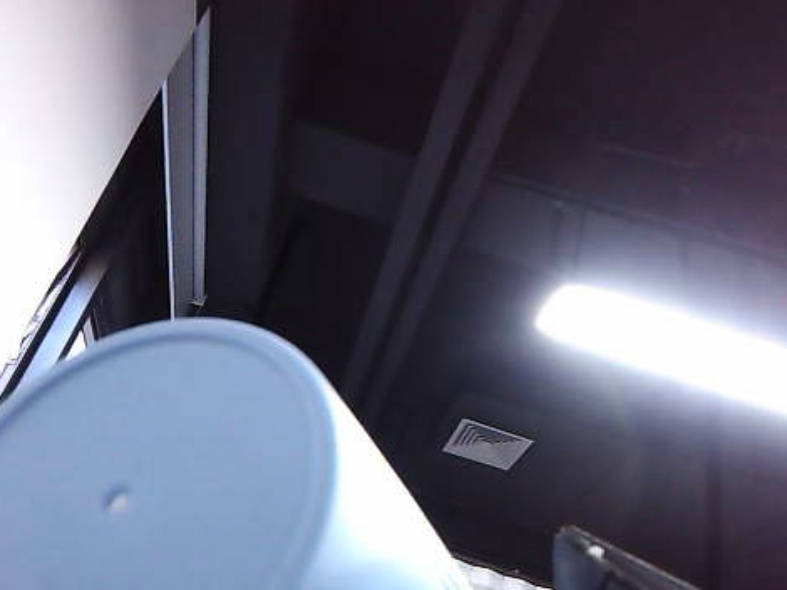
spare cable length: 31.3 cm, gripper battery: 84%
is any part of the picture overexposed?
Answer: yes, the long light on the right and the pale area at the top left are blown out to white.
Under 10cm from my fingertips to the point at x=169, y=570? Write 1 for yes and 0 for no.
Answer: 1
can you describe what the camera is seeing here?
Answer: the camera is looking up at a dark ceiling with beams, a bright elongated light and a square vent. a light blue rounded object with a small bump on its flat face fills the lower left, and a big pale surface cuts across the upper left corner.
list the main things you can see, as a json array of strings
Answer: ["light blue rounded object", "long bright ceiling light", "square ceiling vent", "dark ceiling beams", "pale surface in the upper left", "dark-edged object at the bottom right"]
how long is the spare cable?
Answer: 31.3 cm
